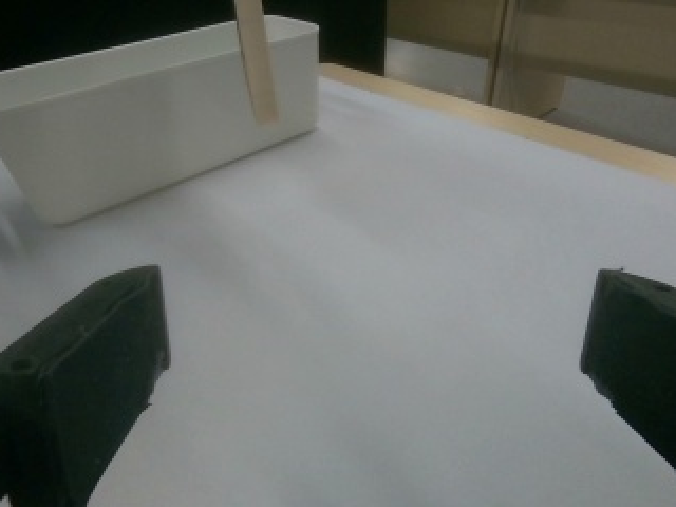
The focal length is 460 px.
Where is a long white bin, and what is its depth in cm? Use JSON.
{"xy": [108, 121], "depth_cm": 32.9}
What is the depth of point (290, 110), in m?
0.422
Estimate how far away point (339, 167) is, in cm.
39.7
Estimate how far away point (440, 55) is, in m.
2.232
